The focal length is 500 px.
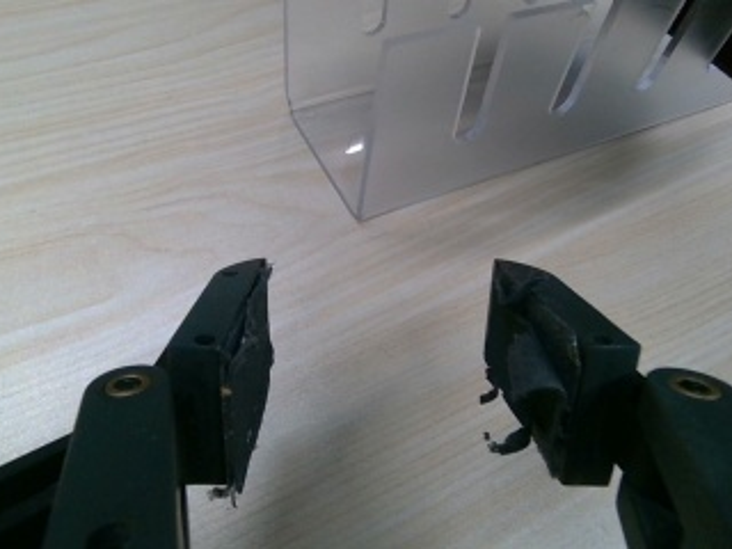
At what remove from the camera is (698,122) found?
0.753ft

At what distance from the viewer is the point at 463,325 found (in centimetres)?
15.6

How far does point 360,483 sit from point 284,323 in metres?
0.051

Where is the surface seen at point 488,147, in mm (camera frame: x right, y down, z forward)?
(42, -44, 175)

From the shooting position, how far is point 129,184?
0.173 meters

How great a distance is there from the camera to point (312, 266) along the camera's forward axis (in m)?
0.162

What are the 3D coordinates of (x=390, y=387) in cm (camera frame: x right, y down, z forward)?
(0.7, 3.2, 14.2)

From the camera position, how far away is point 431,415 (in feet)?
0.456

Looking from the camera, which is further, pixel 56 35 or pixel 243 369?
pixel 56 35

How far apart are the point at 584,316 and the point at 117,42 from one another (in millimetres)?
231

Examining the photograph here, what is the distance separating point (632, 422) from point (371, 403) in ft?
0.245

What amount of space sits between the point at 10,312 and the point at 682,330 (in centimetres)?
20.9

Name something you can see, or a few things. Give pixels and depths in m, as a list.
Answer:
- rack [495, 92]: 0.153 m

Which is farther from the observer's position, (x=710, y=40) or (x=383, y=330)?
(x=710, y=40)

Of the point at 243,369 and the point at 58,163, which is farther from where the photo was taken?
the point at 58,163

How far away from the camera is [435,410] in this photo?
0.140 meters

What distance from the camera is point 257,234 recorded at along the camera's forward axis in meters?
0.167

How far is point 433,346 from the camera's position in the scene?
15.1 cm
